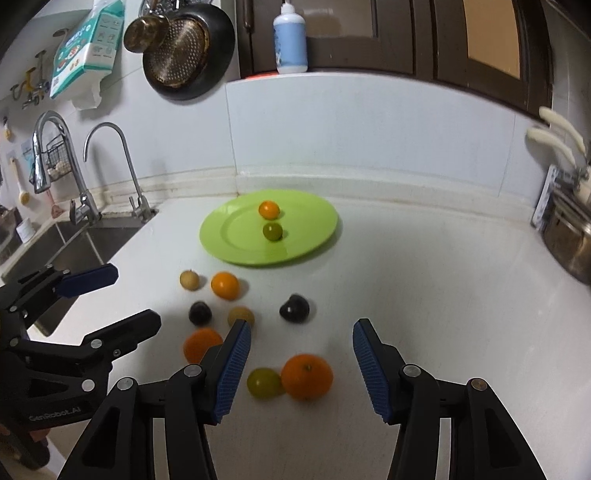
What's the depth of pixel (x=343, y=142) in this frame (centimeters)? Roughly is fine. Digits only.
42
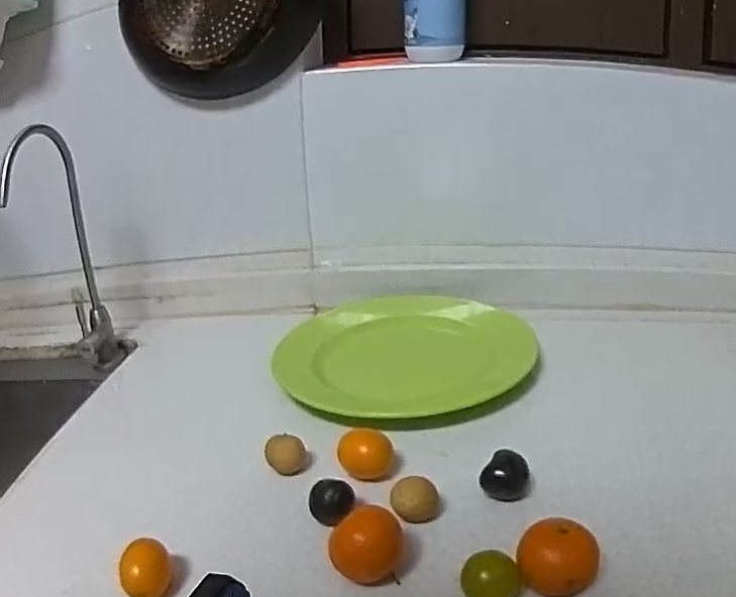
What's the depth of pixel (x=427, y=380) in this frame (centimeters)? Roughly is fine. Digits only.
48
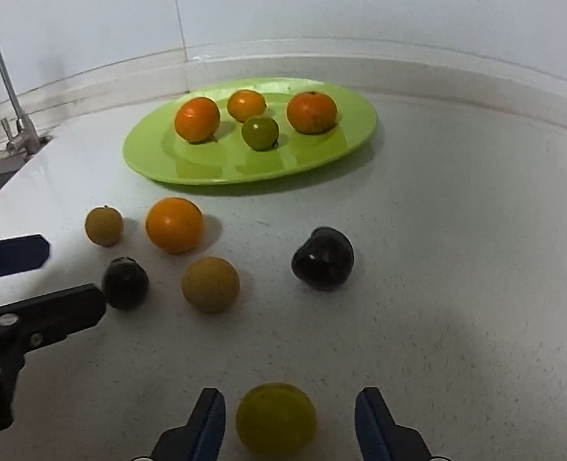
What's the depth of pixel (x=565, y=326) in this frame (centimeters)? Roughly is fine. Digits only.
15
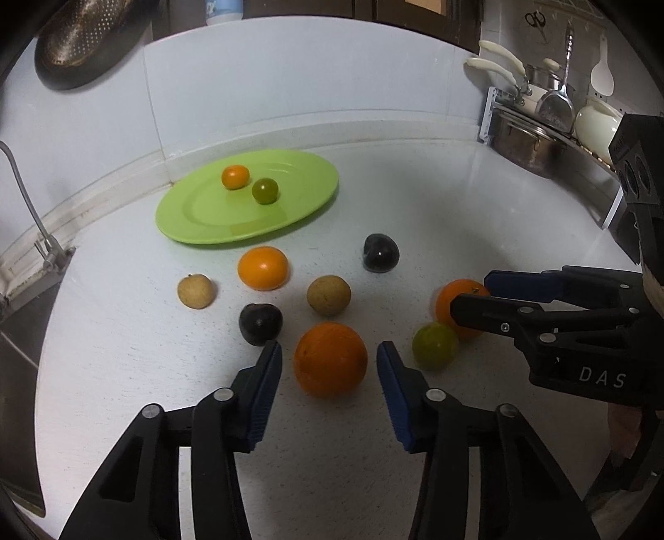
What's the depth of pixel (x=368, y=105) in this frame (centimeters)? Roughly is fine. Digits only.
38
